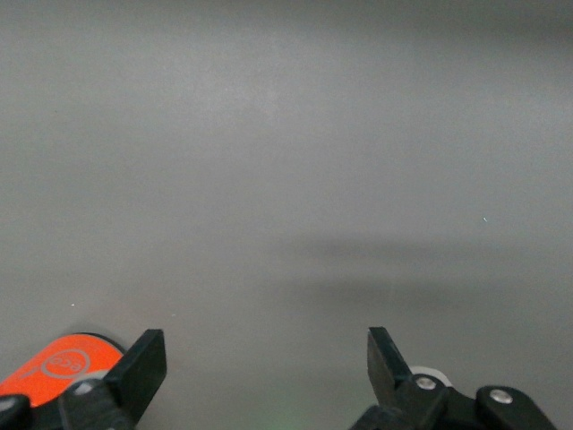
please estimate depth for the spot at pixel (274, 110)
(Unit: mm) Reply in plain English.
Roughly 537 millimetres from the viewpoint.
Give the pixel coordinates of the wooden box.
The camera can't see the wooden box from here.
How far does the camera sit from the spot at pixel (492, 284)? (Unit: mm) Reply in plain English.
574 millimetres, roughly.
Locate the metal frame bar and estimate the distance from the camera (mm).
No metal frame bar in view, so I can't say.
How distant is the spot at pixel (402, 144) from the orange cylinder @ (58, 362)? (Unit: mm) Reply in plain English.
About 640 millimetres apart.
